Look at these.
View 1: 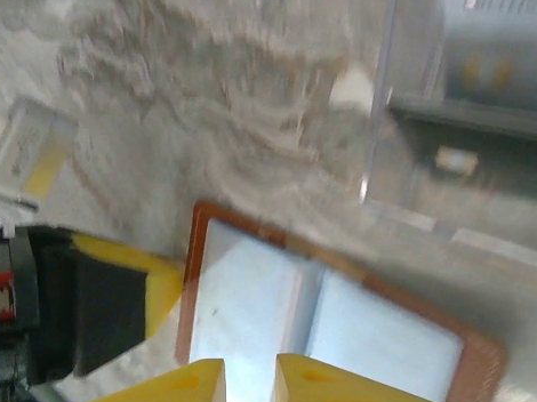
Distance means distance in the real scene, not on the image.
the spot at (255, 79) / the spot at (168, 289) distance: 11.5 centimeters
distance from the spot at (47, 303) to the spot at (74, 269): 2.0 centimeters
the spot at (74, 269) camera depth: 19.2 centimeters
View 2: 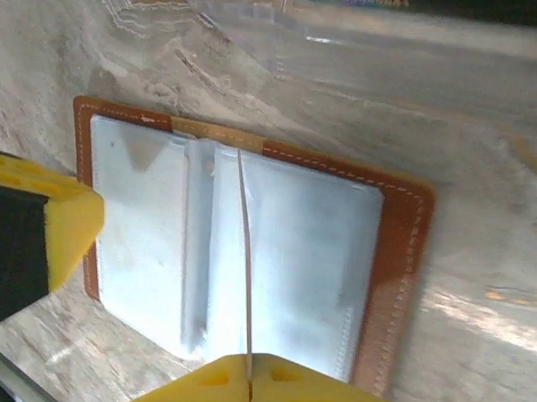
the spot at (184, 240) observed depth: 16.7 centimeters
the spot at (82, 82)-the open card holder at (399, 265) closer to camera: the open card holder at (399, 265)
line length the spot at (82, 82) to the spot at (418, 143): 14.8 centimeters
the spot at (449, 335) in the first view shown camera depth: 16.4 centimeters
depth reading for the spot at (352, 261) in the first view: 19.5 centimeters
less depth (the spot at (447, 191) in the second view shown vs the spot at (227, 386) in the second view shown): the spot at (227, 386) in the second view shown
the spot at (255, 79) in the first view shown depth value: 21.1 centimeters
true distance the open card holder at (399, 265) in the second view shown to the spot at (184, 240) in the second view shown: 7.8 centimeters
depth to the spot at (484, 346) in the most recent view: 13.2 centimeters
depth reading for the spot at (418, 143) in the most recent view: 12.7 centimeters
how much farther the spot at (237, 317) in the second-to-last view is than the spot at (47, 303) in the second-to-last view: 3.1 centimeters
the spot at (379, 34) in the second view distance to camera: 12.5 centimeters
